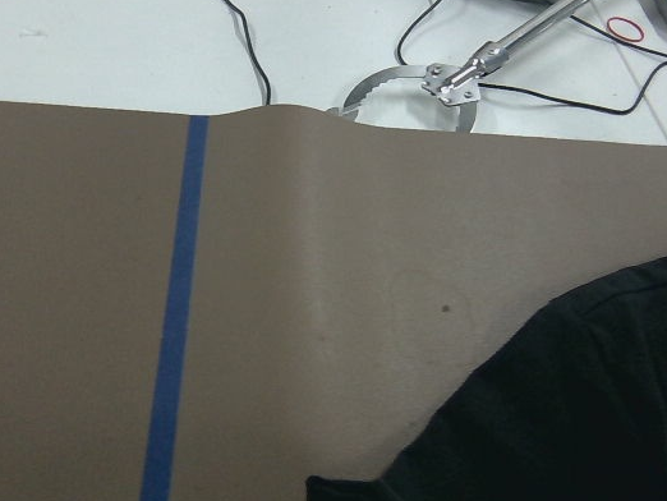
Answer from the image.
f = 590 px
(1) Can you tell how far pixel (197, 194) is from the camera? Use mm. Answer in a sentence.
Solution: Pixel (197, 194) lies at roughly 289mm from the camera.
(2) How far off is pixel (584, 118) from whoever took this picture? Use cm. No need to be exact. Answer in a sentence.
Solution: The estimated depth of pixel (584, 118) from the camera is 55cm.
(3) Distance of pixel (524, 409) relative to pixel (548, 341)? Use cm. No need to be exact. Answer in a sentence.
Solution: The direct distance between pixel (548, 341) and pixel (524, 409) works out to 3cm.
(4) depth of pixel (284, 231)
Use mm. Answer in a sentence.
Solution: The distance between the lens and pixel (284, 231) is 285mm.
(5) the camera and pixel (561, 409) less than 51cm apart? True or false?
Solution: true
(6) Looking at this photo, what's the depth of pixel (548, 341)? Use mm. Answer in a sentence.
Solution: The distance from the camera to pixel (548, 341) is 264mm.
